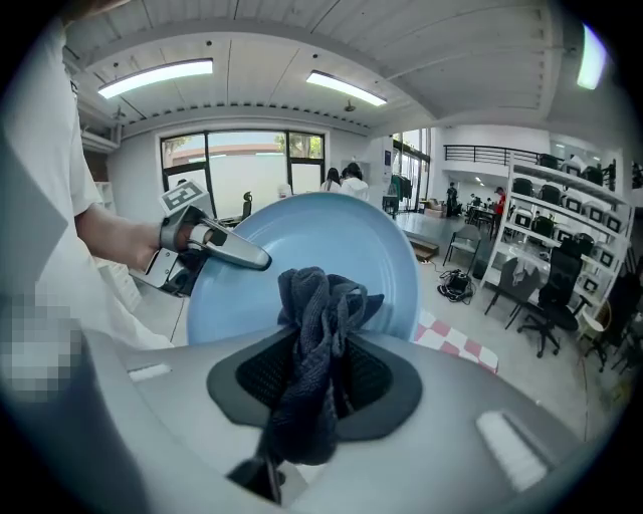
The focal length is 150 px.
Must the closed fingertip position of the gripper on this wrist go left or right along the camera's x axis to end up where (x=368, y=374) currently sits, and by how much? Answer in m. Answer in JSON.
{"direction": "right", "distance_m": 0.034}

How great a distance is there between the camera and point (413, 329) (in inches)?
3.55

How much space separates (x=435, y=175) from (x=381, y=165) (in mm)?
2872

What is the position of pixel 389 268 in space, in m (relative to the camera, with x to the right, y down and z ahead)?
(0.062, 0.014, 0.125)

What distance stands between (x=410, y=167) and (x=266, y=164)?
473.7 centimetres

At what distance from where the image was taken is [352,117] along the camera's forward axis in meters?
2.83

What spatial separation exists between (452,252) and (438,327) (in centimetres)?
289.8

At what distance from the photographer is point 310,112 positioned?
2610mm

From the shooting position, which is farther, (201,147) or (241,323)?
(201,147)

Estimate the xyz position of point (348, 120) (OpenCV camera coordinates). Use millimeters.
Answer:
(742, -3222, 3005)

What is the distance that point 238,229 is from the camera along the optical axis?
8.26 inches

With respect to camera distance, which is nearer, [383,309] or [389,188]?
[383,309]

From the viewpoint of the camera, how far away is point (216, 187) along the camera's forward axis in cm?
260.3

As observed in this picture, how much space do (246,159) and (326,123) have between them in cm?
193.3

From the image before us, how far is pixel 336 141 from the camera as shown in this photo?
3140 millimetres

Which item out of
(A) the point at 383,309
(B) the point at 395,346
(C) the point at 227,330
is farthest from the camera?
(C) the point at 227,330

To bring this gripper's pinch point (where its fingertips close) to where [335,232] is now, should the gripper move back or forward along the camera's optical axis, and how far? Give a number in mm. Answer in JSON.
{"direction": "forward", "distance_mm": 73}

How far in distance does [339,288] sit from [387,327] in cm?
5.6

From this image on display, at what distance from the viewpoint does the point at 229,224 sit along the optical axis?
2.45 metres

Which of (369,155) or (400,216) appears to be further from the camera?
(400,216)

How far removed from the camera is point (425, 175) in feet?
15.93

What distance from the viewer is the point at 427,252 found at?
253.1cm

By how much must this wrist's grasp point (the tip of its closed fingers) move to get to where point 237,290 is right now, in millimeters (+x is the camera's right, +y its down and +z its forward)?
(-92, -6, 65)

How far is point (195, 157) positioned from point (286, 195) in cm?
203.3

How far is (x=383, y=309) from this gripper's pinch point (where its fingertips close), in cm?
6.1

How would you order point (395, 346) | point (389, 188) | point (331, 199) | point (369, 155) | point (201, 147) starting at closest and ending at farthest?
point (395, 346) < point (331, 199) < point (201, 147) < point (369, 155) < point (389, 188)

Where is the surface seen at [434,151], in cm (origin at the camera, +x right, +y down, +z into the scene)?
(448.2, -389.1, 433.6)
